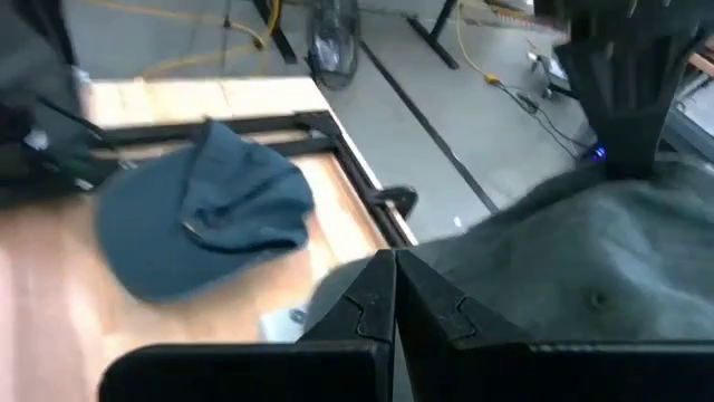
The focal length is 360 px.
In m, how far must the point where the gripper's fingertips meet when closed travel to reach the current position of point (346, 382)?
0.075

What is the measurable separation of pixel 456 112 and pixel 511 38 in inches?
75.64

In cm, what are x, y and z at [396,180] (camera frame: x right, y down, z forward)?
(16.4, -10.2, 182.2)

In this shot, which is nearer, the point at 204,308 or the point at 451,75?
the point at 204,308

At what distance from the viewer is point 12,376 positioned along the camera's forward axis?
0.278m

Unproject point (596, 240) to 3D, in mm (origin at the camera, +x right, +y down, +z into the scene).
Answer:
(94, 16, 145)

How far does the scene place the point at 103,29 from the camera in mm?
1810

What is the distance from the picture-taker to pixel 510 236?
0.587 feet

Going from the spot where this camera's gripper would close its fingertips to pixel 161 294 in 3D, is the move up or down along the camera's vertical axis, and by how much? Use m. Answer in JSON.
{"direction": "down", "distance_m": 0.069}

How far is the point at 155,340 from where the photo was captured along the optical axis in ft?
1.062

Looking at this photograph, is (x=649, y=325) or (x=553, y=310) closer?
(x=649, y=325)

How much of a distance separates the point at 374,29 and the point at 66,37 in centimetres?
252.4

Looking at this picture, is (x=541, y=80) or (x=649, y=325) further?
(x=541, y=80)

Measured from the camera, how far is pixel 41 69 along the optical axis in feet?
0.997

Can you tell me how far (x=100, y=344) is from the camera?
308mm

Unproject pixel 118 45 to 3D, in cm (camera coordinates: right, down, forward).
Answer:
(-122.2, -77.2, 177.6)

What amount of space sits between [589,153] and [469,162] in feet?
3.600

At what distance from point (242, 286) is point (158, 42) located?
2.005 meters

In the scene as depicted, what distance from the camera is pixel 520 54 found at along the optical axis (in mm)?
3531

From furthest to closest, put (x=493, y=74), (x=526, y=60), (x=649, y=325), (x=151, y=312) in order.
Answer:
(x=526, y=60), (x=493, y=74), (x=151, y=312), (x=649, y=325)

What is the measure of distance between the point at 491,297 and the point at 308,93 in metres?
0.543

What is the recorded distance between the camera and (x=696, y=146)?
2.106m

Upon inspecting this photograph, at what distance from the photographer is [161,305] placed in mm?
343

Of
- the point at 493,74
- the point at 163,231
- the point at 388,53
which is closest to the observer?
the point at 163,231

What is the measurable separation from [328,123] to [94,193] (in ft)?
1.031

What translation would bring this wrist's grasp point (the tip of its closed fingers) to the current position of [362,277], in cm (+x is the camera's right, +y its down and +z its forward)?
(-1.1, -0.1, -2.5)

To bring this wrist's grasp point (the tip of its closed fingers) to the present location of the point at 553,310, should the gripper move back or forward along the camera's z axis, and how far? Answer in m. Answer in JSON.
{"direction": "forward", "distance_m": 0.035}
